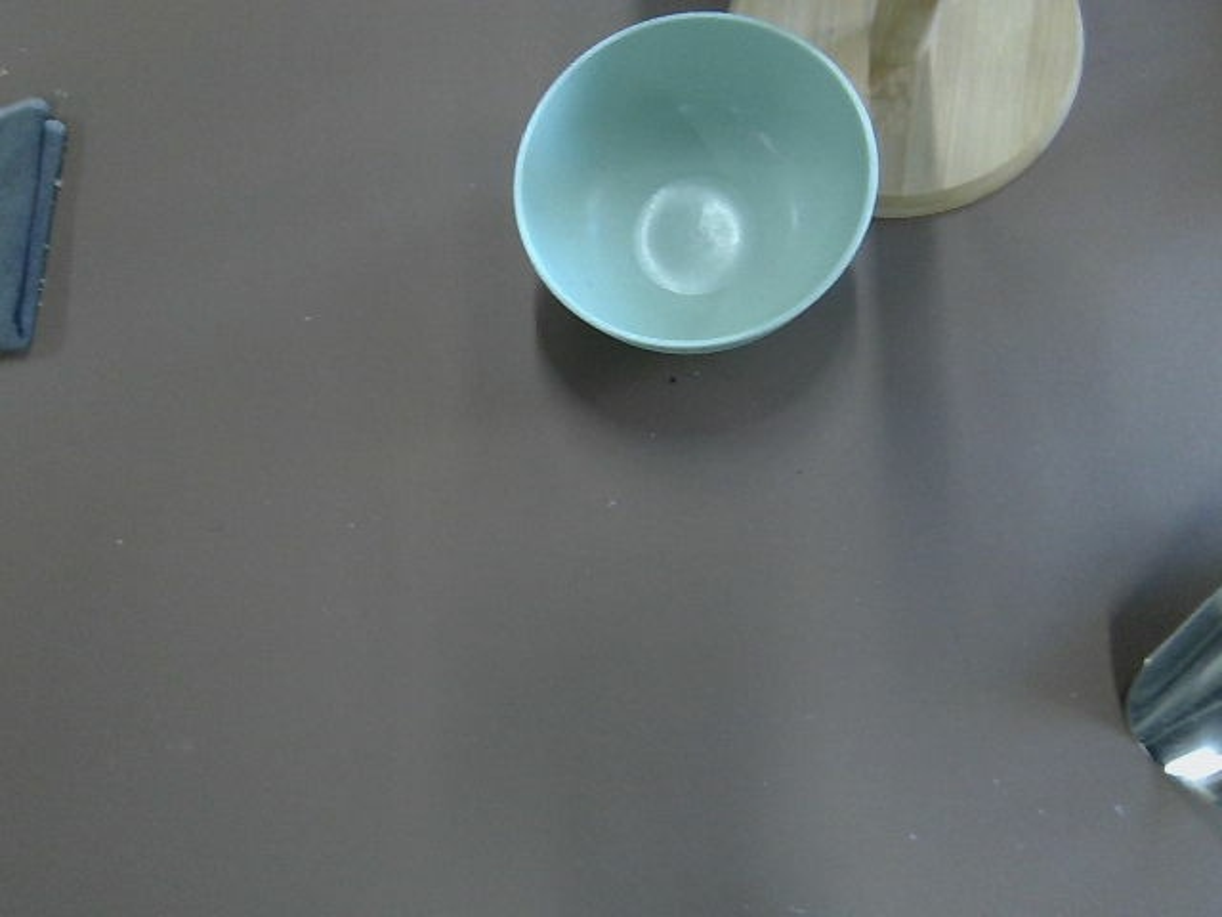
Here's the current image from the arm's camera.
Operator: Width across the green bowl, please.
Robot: around 13.4 cm
